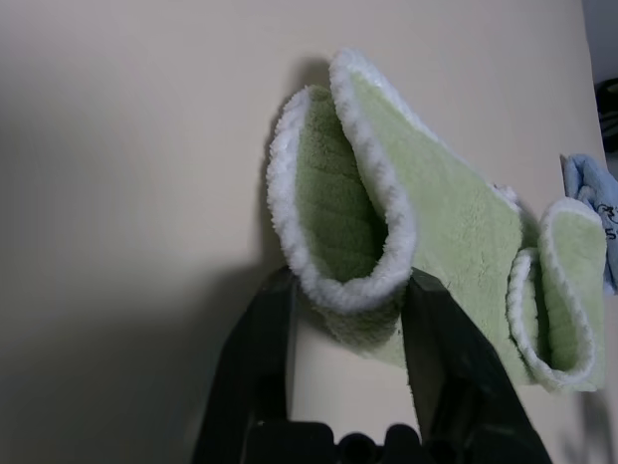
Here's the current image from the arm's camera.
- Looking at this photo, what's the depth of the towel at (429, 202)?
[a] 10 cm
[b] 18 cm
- b
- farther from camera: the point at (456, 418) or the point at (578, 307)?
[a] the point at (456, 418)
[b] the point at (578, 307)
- b
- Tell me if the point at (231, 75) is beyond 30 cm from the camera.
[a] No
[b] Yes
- a
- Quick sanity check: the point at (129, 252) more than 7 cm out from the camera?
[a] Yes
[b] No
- a
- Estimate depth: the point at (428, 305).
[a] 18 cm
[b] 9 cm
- b
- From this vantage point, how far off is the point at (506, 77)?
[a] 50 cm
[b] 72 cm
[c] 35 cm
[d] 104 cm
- c
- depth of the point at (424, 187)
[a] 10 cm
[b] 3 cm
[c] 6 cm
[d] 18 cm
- d
